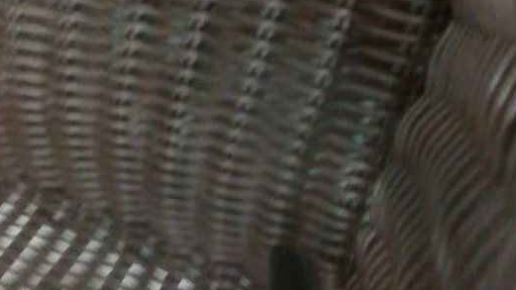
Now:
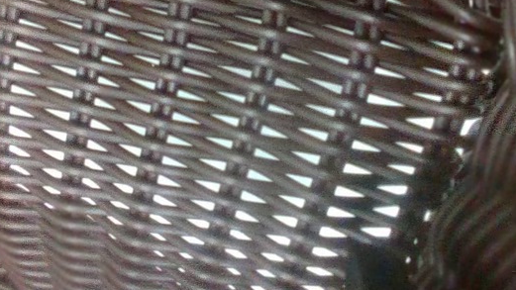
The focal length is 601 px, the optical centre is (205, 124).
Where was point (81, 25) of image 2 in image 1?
out of view
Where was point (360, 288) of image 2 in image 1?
on the gripper
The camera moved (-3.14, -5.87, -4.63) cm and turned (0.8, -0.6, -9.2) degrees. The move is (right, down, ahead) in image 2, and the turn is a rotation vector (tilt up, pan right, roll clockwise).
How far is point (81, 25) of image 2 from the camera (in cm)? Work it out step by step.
In image 1: out of view, so can't triangulate
Depth by eye ≈ 15.7 cm
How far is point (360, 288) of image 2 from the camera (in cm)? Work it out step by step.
In image 1: it moves with the camera, so can't triangulate
Depth by eye ≈ 10.8 cm
